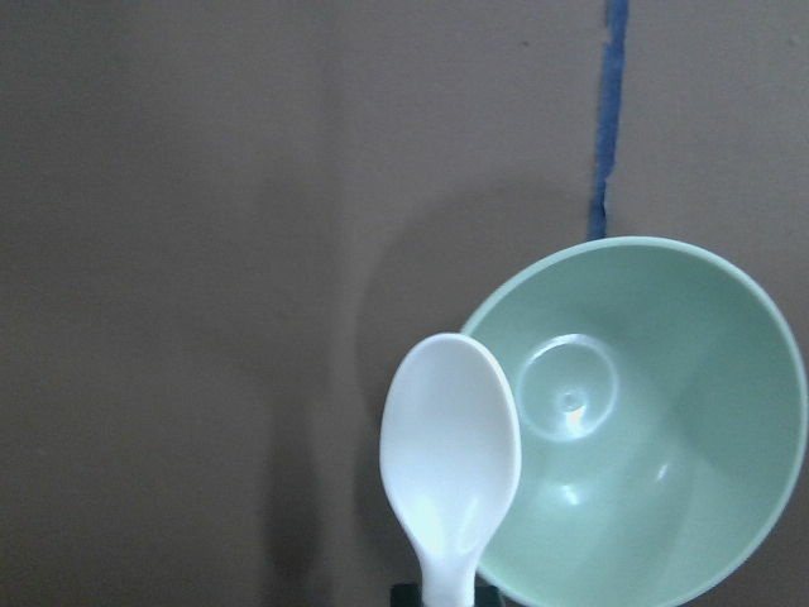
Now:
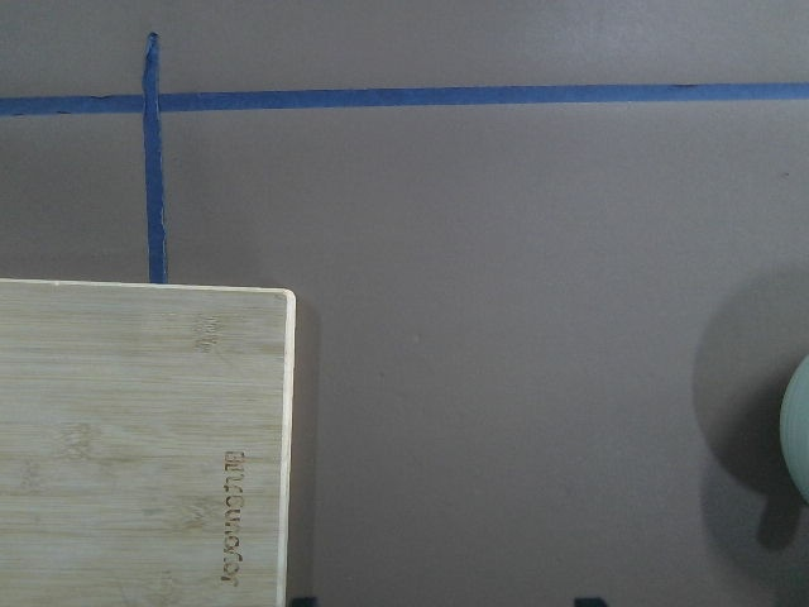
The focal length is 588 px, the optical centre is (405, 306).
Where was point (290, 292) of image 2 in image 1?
out of view
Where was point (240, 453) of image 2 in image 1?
out of view
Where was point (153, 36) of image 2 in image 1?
out of view
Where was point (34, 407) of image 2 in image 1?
out of view
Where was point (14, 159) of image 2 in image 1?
out of view
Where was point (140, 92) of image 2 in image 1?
out of view
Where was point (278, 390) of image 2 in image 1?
out of view
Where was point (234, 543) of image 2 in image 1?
out of view
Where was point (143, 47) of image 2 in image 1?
out of view
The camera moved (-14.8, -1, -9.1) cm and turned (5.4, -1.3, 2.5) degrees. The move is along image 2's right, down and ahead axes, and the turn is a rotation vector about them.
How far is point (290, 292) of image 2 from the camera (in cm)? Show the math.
Same point in image 1: out of view, so can't triangulate
Depth by eye ~ 31.6 cm
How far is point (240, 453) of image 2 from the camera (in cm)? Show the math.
Same point in image 1: out of view, so can't triangulate
Depth by eye ~ 31.1 cm
